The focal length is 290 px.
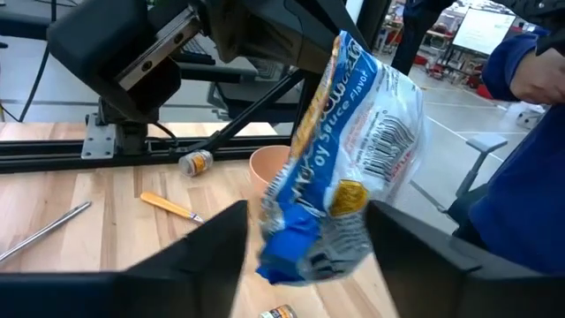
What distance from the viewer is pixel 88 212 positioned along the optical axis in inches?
17.10

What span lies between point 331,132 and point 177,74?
101mm

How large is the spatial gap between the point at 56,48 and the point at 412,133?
138 mm

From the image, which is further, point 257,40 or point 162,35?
point 257,40

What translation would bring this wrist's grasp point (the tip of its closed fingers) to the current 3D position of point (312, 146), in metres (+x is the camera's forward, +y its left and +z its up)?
(-0.005, 0.000, 0.025)

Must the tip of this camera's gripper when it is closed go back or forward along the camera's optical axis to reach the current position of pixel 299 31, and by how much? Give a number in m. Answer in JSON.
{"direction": "forward", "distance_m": 0.020}

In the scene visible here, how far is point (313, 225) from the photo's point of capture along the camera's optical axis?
10.3 centimetres

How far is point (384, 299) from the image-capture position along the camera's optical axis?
0.416 meters

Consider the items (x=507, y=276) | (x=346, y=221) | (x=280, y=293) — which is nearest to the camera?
(x=507, y=276)

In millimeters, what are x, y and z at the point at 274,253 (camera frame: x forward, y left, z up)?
(102, 4, -32)

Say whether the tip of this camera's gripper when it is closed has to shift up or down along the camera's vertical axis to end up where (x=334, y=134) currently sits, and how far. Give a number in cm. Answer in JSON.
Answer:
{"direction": "up", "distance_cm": 2.9}

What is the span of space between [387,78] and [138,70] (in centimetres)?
10.9

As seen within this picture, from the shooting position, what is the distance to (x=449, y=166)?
284.0 centimetres

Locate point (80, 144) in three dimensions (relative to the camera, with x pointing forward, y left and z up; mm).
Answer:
(540, 390, 33)

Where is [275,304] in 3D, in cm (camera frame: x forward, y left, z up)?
(37.5, 1.2, -18.8)

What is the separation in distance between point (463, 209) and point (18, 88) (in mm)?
3156

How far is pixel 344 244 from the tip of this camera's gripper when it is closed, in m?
0.018

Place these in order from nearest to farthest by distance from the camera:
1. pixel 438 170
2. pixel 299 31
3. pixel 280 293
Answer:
1. pixel 299 31
2. pixel 280 293
3. pixel 438 170

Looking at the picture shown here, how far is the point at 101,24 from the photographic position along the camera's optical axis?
0.103 metres

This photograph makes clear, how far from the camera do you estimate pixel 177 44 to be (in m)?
0.137

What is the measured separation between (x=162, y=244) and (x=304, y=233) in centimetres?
37.7

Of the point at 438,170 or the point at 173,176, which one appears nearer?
the point at 173,176

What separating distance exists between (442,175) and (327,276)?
2.915 meters

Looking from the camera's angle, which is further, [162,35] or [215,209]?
[215,209]

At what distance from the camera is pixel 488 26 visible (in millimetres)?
4133

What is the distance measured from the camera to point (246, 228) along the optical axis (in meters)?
0.098

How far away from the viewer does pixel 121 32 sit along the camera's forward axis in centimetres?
10.4
